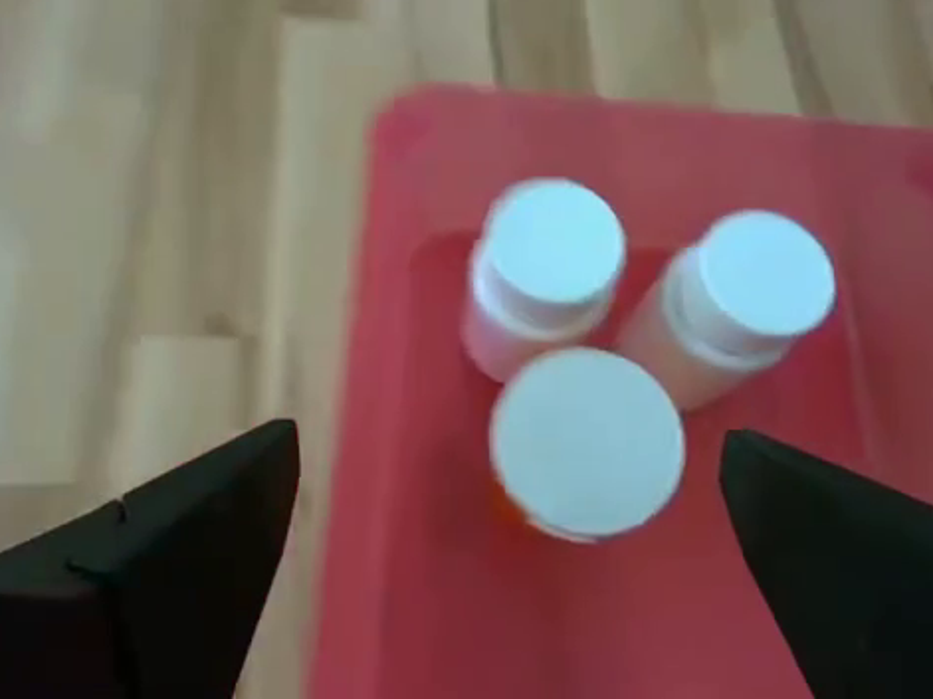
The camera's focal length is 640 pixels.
Horizontal position check: is the white bottle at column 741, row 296 right or left of the white cap at column 587, row 444 in the image?
[A] right [B] left
[A] right
Considering only the image's vertical axis, to reach the white bottle, which way does the white cap at column 587, row 444 need to move?
[A] down [B] up
[B] up
